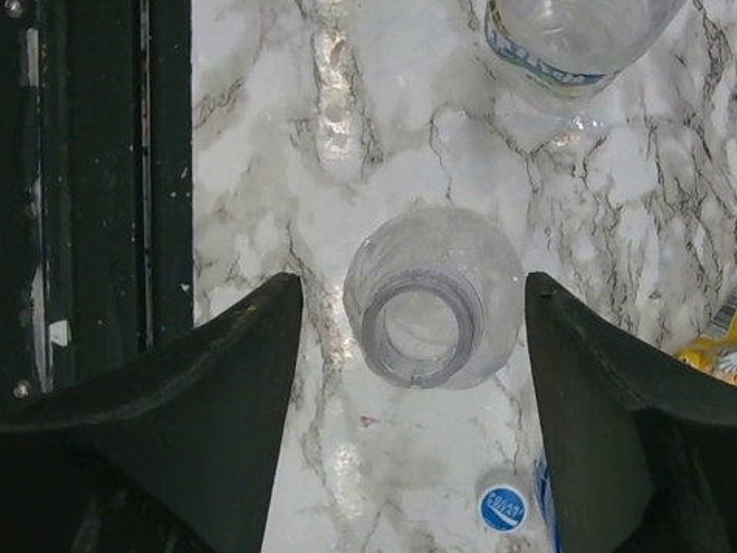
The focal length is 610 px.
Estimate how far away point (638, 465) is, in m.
0.06
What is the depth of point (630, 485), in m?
0.07
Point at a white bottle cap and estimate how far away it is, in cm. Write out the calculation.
Position in the image: (502, 494)
Opposite edges: (477, 501), (528, 501)
Size in the image = 528 − 477 = 51 px
True size ≈ 2.9 cm
Distance from the camera = focal length × true size / size in the image = 610 × 2.9 / 51 = 34.7 cm
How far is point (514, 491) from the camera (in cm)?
34.1
